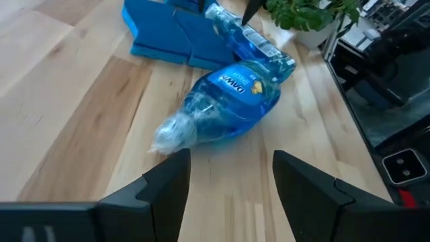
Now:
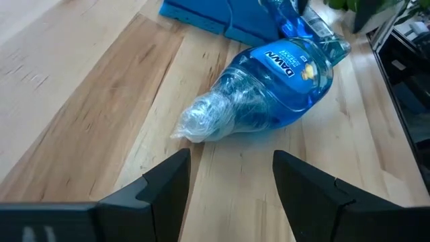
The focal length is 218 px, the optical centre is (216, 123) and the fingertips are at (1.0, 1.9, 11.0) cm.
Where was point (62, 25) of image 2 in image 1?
[51, 73]
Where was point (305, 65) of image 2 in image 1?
[254, 82]
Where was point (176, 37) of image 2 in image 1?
[146, 72]
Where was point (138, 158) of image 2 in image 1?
[121, 172]
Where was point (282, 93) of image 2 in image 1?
[235, 107]
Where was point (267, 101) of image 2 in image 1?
[223, 115]
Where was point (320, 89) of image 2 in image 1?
[270, 100]
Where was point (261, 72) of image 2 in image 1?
[215, 93]
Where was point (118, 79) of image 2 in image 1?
[100, 111]
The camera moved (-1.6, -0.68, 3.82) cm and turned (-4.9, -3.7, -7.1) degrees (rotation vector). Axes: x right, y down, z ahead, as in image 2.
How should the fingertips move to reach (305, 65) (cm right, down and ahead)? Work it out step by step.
In image 1: (254, 82)
Lens distortion: small
Corrected for the turn = (254, 82) rotated by (4.9, 3.7, 7.1) degrees = (276, 68)
Shift in x = 276 - 305 = -29 px
Pixels from centre = 276 - 216 = 60 px
Depth = (focal length · move right - pixels from centre · move ahead) / shift = (218 · (-1.6) - 60 · 3.82) / (-29) = (-348.8 - 229.2) / (-29) = -578 / (-29) = 19.9 cm
Right of the camera = (x - centre x) · depth / focal length = (305 - 216) · 19.9 / 218 = 8.1 cm
Down from the camera = (y - centre y) · depth / focal length = (65 - 123) · 19.9 / 218 = -5.3 cm
From the fingertips = (right, down, depth) - fingertips = (8.1, -5.3, 19.9) - (1.0, 1.9, 11.0) = (7.1, -7.2, 8.9) cm
Is that point where the fingertips would close? no
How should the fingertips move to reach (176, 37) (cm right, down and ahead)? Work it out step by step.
In image 1: (146, 72)
Lens distortion: small
Corrected for the turn = (146, 72) rotated by (4.9, 3.7, 7.1) degrees = (168, 45)
Shift in x = 168 - 176 = -8 px, too small to triangulate
Depth ≈ 19.4 cm
Right of the camera = (x - centre x) · depth / focal length = (176 - 216) · 19.4 / 218 = -3.6 cm
Down from the camera = (y - centre y) · depth / focal length = (37 - 123) · 19.4 / 218 = -7.7 cm
From the fingertips = (right, down, depth) - fingertips = (-3.6, -7.7, 19.4) - (1.0, 1.9, 11.0) = (-4.6, -9.6, 8.4) cm
Is that point where the fingertips would close? no
